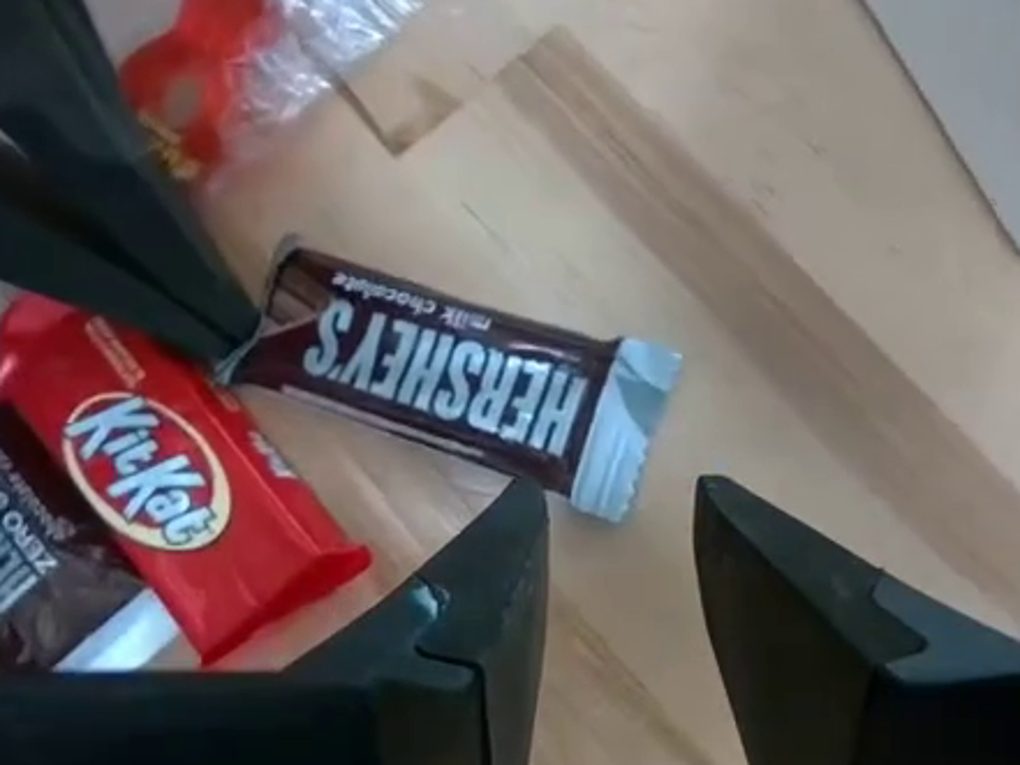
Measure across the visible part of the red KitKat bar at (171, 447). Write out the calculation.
Actual size ~ 3.0 cm
Endpoints: (97, 507), (233, 399)
Size in the image = sqrt((233 - 97)**2 + (507 - 399)**2) = 174 px
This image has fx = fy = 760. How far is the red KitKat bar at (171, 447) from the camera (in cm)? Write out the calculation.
Depth = focal length * actual size / size in the image = 760 * 3.0 / 174 = 13.1 cm
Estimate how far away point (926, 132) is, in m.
0.140
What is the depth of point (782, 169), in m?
0.142
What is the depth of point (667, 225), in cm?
14.2
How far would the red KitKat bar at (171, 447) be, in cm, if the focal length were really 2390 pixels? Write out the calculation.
Depth = focal length * actual size / size in the image = 2390 * 3.0 / 174 = 41.2 cm
